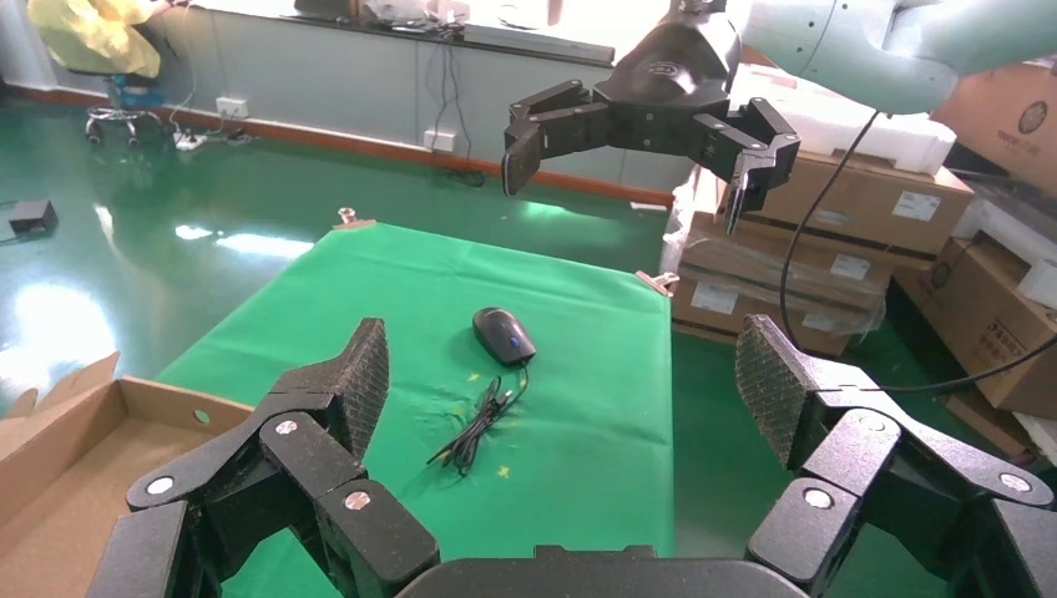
Guess how far the mouse near column 504, row 335 is from the lens. (in cm) Answer in JSON.
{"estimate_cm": 70.1}
Give me the width of the mouse near column 504, row 335, please. (in cm) Answer in JSON.
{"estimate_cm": 6.0}
